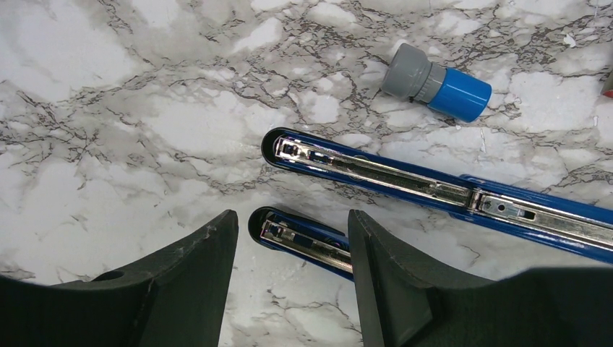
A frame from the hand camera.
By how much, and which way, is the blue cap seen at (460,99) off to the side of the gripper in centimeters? right 10
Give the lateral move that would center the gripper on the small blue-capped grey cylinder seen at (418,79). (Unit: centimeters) right 8
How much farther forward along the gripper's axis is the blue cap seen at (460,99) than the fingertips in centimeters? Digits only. 8
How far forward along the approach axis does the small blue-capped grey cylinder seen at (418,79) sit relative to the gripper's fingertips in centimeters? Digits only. 9
